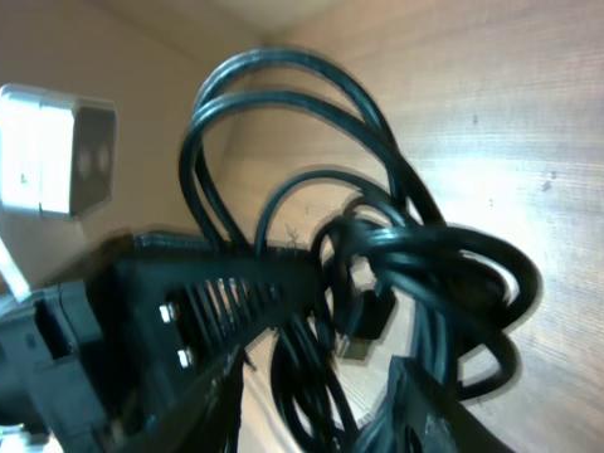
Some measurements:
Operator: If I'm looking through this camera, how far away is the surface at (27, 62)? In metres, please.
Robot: 0.708 metres
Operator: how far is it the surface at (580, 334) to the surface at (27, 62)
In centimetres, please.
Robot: 86.7 centimetres
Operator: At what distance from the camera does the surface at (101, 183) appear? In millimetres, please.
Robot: 166 millimetres
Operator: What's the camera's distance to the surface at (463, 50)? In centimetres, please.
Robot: 42.6 centimetres
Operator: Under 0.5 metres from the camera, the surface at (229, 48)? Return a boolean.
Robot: False
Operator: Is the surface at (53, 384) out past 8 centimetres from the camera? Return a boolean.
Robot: True
